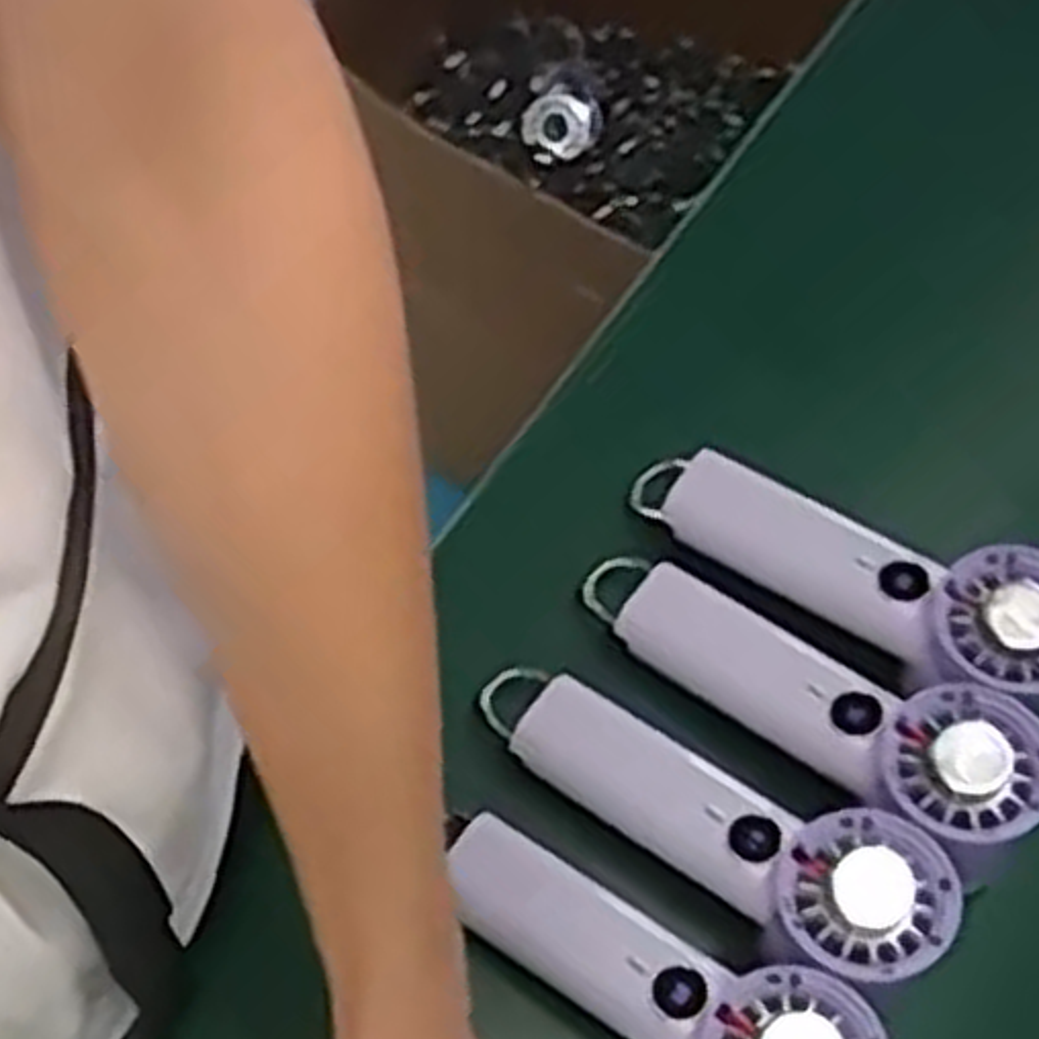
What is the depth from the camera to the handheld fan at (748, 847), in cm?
57.0
